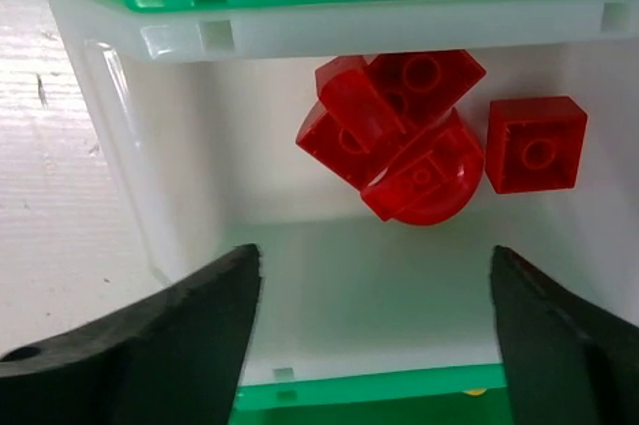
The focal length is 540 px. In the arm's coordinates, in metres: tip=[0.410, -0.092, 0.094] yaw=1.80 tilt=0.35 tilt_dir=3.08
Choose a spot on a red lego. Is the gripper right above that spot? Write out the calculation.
Red lego: at (535, 133)
Spot straight below the gripper: (363, 164)
Error right in the image ~ 0.064 m
Error up in the image ~ 0.009 m
Image right, in the arm's axes = (cos(yaw), sin(yaw)) = (cos(1.80), sin(1.80)) = (-0.227, 0.974)
Image up, in the arm's axes = (-sin(yaw), cos(yaw)) = (-0.974, -0.227)
Move = error right * image right + error up * image up = 0.064 * (-0.227, 0.974) + 0.009 * (-0.974, -0.227) = (-0.023, 0.060) m
Target = tip + move = (0.410, -0.092) + (-0.023, 0.060) = (0.387, -0.032) m
Distance to move = sqrt((-0.023)**2 + 0.060**2) = 0.064 m
Lined up (within 0.02 m)? 0.064 >= 0.02, so no
